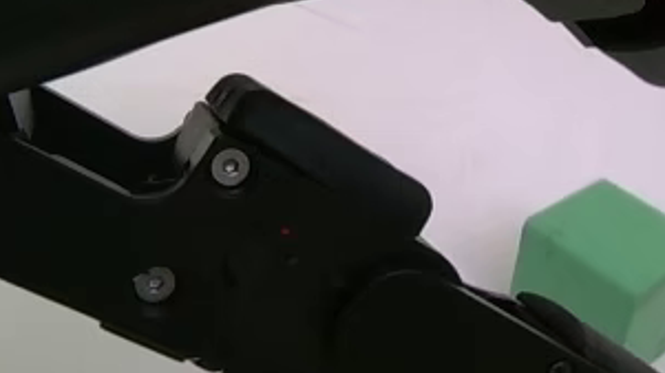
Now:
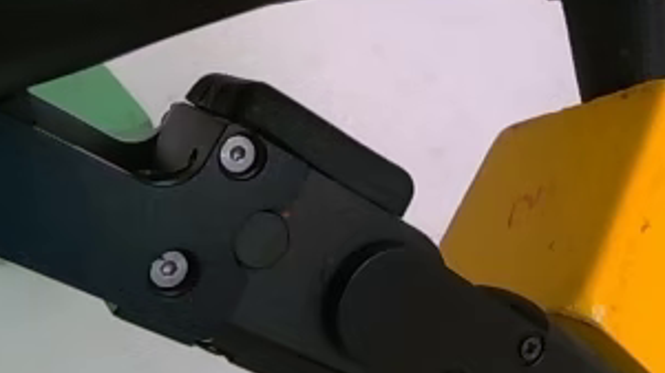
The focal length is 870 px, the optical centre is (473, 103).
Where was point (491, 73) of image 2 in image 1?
out of view
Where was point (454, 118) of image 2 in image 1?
out of view
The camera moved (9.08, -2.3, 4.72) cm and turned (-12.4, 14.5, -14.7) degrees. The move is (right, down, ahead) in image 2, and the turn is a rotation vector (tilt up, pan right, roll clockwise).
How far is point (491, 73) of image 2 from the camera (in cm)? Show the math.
Same point in image 1: out of view, so can't triangulate
Depth by eye ≈ 39.7 cm
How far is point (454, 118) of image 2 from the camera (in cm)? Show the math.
Same point in image 1: out of view, so can't triangulate
Depth by eye ≈ 36.9 cm
